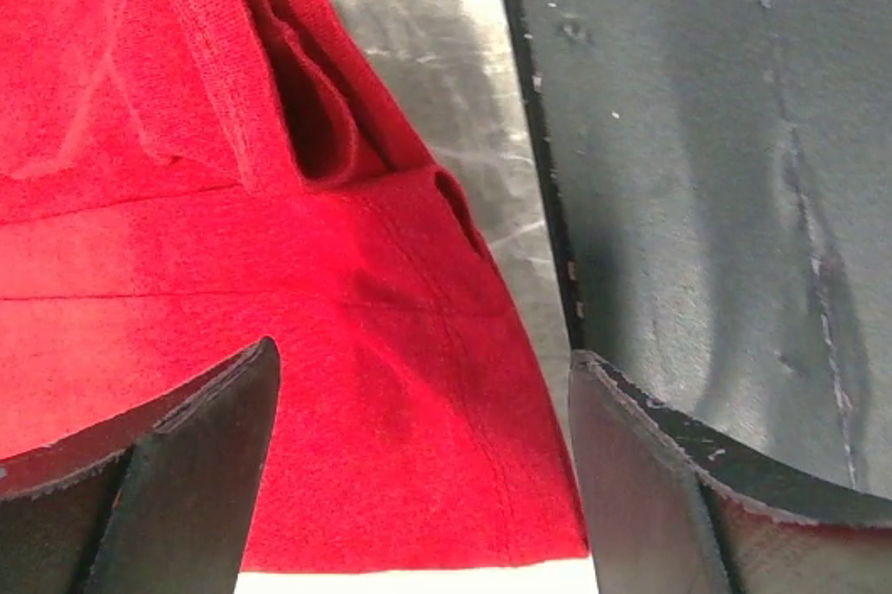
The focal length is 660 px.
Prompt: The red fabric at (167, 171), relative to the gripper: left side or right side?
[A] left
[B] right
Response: A

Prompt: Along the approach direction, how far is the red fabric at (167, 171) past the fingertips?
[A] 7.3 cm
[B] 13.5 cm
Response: A

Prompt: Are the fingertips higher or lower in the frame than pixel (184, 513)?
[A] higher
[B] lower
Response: A

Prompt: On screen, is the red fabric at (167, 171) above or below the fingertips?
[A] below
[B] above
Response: B

